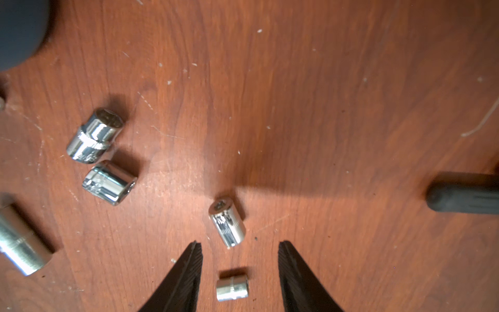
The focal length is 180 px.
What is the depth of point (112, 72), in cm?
9.5
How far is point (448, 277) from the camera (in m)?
0.150
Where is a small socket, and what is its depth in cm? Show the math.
Pixel: (232, 287)
Edges: (216, 291), (248, 285)
Apparent span = √((248 − 216)² + (291 − 285)²) = 33 px
Actual span ≈ 2.6 cm
Depth = focal length × actual span / apparent span = 180 × 2.6 / 33 = 14.2 cm
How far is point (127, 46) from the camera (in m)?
0.091
